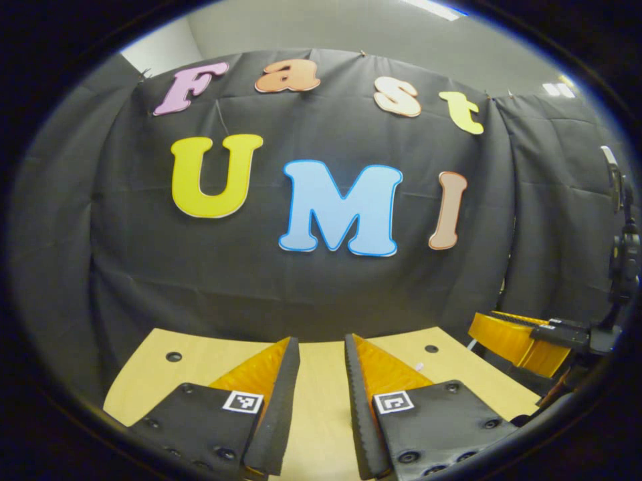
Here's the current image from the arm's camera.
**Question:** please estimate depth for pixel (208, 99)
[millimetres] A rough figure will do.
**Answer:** 475

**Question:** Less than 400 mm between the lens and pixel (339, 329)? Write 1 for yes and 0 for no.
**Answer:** 0

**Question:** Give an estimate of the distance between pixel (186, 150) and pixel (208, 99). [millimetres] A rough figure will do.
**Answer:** 214

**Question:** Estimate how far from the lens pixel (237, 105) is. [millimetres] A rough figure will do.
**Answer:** 492

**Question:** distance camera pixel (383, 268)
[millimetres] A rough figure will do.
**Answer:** 646

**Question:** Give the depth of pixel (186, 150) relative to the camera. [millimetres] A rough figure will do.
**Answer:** 500

